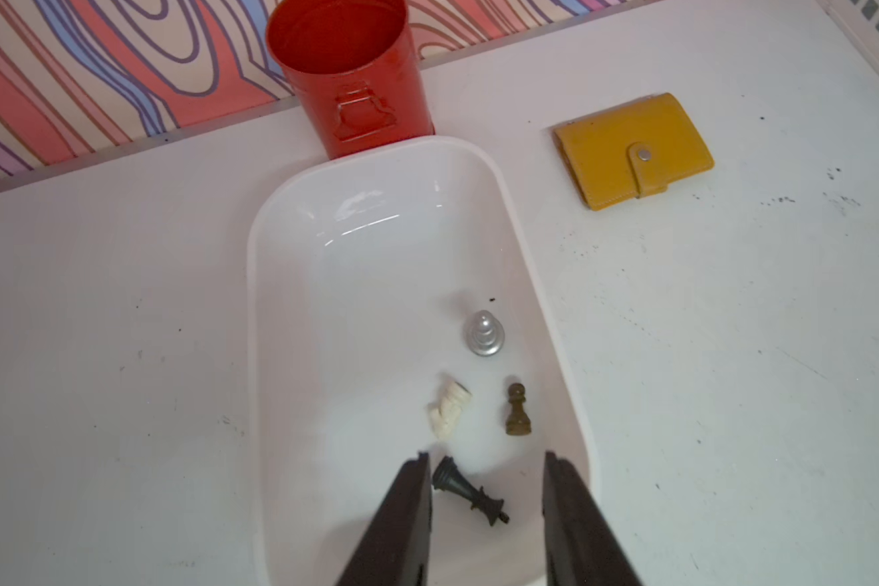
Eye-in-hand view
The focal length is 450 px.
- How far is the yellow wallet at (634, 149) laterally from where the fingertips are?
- 11.8 cm right.
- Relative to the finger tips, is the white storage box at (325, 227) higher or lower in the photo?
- Higher.
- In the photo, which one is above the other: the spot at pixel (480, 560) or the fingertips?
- The fingertips.
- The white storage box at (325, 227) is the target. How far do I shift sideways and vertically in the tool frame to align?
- 11.5 cm left, 5.6 cm down.
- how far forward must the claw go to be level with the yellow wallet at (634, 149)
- 27.5 cm.
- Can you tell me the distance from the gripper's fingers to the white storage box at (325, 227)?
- 26.2 cm.
